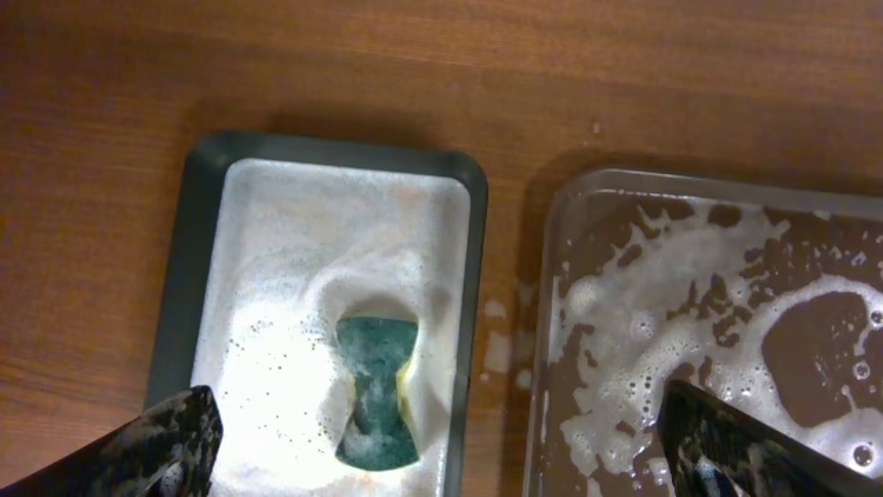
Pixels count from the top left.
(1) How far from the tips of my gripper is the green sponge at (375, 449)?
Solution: about 18.8 centimetres
